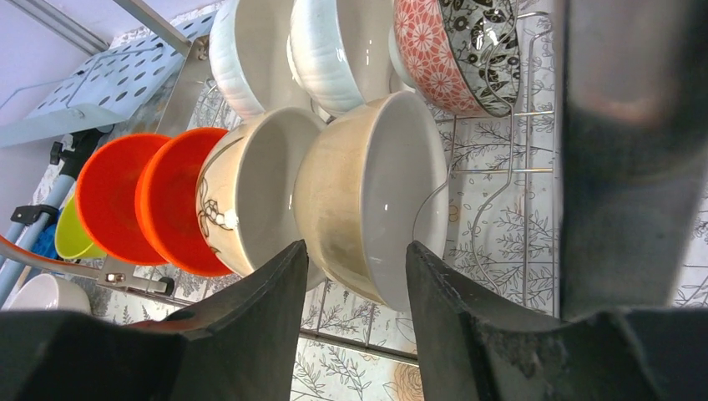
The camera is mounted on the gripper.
how far ahead along the gripper direction is the white bowl at column 256, row 83
[centimeters]

14.7 cm.

How far is it, along the gripper's heading, from the fingertips to the orange bowl at column 107, row 184? [centimeters]

11.2 cm.

How much does the wrist need to advance for the fingertips to be even with the beige bowl at column 249, row 169? [centimeters]

5.2 cm.

Which way, and how far, should the hand shift sideways to be centered on the white bowl at column 256, row 83? [centimeters]

Left by 7.1 cm.

Relative to the hand, does the beige bowl at column 249, row 169 fall on the left or right?

Left.

